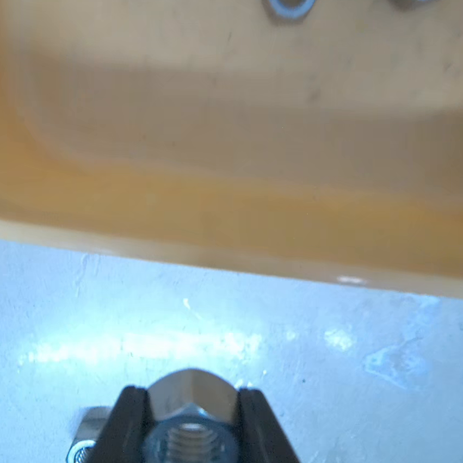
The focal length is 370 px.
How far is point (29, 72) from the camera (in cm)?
15.6
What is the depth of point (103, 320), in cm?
17.8
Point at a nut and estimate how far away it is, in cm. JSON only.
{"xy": [189, 443], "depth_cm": 8.5}
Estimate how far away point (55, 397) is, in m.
0.186
